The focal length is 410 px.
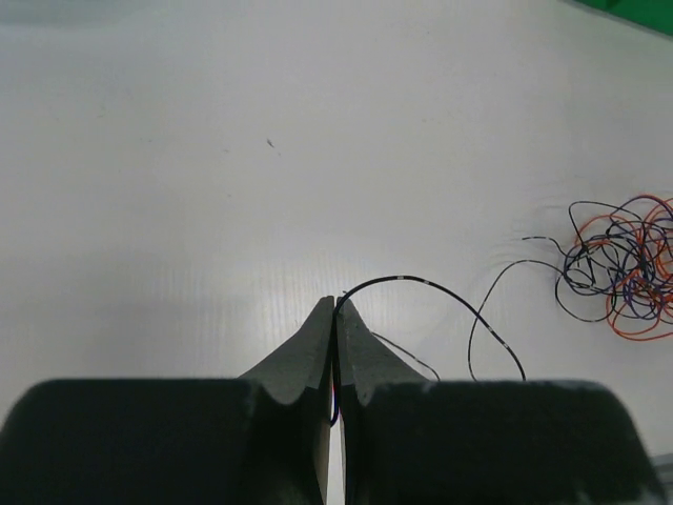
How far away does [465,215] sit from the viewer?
34.8cm

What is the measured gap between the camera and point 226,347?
29.0 cm

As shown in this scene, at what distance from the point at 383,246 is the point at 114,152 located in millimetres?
206

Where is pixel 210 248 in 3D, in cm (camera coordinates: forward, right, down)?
(29.3, -8.1, -0.9)

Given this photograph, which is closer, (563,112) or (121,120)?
(121,120)

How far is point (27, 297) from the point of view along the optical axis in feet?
0.86

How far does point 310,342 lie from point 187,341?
0.687ft

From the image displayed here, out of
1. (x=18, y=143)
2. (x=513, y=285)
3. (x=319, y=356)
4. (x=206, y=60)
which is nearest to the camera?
(x=319, y=356)

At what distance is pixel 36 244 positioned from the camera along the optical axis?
0.874ft

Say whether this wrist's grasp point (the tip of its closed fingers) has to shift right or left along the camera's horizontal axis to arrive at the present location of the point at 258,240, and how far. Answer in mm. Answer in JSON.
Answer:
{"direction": "left", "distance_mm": 48}

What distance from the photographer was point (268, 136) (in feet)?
1.02

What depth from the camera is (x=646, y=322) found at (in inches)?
15.35

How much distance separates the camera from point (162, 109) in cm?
29.3

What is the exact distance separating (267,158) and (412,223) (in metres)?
0.13

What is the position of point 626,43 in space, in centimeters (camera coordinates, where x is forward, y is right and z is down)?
(42.1, 32.3, -23.2)

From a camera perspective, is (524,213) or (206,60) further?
(524,213)

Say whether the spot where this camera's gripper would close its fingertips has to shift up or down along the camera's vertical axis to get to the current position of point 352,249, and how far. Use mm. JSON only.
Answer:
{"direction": "up", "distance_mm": 26}

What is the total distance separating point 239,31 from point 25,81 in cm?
14.9

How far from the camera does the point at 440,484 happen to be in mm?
27

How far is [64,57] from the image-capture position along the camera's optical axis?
280 millimetres

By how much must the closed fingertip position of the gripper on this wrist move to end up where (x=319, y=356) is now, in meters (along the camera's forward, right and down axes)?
(-0.059, 0.000, 0.004)

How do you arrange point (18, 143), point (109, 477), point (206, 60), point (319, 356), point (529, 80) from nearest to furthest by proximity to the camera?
point (109, 477) < point (319, 356) < point (18, 143) < point (206, 60) < point (529, 80)

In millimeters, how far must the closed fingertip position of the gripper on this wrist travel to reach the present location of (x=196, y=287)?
164

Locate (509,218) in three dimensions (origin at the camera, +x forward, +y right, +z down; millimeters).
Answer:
(360, 165, -39)

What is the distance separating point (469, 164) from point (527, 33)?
0.16 m

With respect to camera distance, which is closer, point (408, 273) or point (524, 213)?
point (408, 273)

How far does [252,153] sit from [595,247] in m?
0.33
